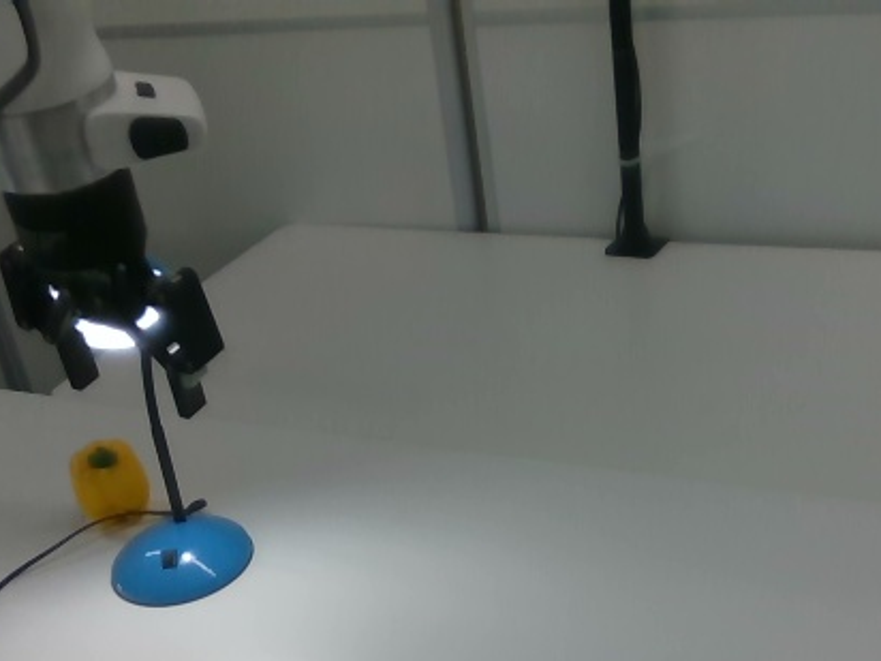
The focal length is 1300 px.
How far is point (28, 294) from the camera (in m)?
0.85
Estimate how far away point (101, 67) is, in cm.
72.6
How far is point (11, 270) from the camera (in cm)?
83.5
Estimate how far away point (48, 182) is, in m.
0.73
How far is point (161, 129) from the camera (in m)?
0.74
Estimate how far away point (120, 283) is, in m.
0.79
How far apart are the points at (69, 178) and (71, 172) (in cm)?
0.4
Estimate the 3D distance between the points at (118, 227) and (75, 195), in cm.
3.0
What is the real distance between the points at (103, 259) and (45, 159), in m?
0.07
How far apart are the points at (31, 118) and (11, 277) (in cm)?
15.8
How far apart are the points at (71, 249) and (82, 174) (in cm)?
4.9
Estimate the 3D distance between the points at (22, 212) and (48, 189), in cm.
3.2
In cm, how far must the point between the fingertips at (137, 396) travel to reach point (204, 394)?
5.8
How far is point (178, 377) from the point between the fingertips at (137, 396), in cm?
6.0
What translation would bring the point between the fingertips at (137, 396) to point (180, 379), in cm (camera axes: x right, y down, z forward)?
3.9, -0.7, -4.5
